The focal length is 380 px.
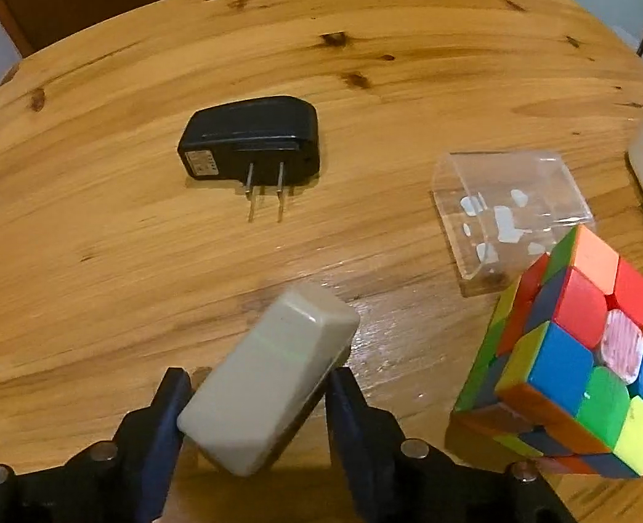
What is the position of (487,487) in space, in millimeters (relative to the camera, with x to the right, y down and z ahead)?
(41, 51, 71)

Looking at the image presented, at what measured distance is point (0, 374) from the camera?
4.87 inches

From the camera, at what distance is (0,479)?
4.9 centimetres

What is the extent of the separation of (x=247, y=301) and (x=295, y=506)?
0.078 meters

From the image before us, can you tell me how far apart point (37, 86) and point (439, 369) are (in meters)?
0.341

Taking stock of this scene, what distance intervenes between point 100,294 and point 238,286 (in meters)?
0.063

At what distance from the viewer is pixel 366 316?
0.141 metres

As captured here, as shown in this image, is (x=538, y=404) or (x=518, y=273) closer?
(x=538, y=404)

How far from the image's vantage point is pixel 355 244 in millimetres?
154

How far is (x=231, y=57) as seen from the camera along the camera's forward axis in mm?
215

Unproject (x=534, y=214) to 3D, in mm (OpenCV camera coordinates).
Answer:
(103, -23, 160)

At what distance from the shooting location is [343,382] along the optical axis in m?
0.106

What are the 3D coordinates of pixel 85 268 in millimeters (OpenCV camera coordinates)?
(-107, 2, 148)

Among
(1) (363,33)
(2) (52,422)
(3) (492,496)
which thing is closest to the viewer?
(3) (492,496)

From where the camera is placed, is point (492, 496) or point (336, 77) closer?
point (492, 496)

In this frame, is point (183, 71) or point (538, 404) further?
point (183, 71)

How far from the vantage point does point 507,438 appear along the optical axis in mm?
109

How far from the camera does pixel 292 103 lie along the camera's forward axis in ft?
0.520

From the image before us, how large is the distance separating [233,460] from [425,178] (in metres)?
0.142

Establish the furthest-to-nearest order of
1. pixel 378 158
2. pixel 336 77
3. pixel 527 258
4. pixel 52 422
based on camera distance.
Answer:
1. pixel 336 77
2. pixel 378 158
3. pixel 527 258
4. pixel 52 422

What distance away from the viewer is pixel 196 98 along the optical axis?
0.647 feet

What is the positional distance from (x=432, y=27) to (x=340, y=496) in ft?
0.965

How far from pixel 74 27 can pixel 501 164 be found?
1361 millimetres
